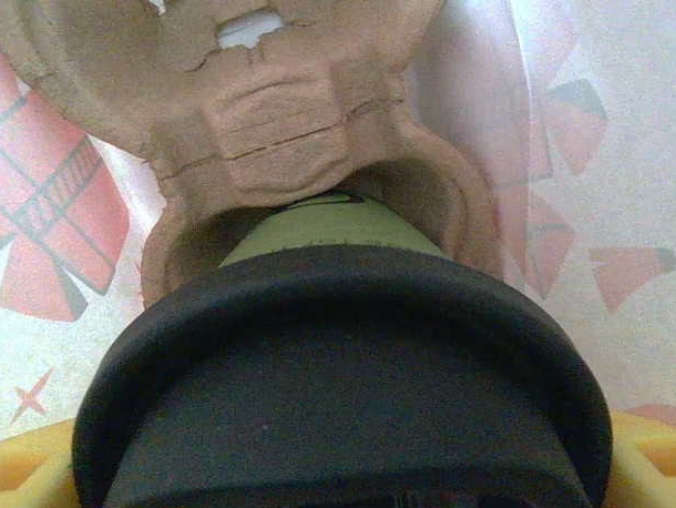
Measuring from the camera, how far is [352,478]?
44mm

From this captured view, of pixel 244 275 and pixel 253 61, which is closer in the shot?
pixel 244 275

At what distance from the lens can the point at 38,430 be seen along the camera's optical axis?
0.236 ft

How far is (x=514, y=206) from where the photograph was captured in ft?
0.572

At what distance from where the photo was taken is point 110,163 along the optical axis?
152 mm

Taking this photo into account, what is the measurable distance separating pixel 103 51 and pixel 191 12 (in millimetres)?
29

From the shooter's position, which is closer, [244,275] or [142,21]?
[244,275]

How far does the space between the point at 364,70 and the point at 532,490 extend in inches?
4.12

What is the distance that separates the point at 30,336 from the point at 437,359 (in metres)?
0.182

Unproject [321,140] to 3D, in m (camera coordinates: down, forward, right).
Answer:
(-0.031, 0.118, -0.004)

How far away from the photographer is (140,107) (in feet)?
0.379

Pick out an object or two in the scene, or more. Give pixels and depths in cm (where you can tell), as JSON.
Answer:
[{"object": "pulp tray", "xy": [278, 113], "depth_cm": 11.5}, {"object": "takeout coffee", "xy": [334, 230]}]

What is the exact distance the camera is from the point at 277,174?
0.390 feet

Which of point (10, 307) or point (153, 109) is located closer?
point (153, 109)

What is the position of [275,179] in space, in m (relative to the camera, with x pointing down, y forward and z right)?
(-0.020, 0.119, -0.017)

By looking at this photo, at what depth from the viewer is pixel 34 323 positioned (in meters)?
0.171

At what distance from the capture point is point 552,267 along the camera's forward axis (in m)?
0.185

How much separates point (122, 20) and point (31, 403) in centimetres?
16.1
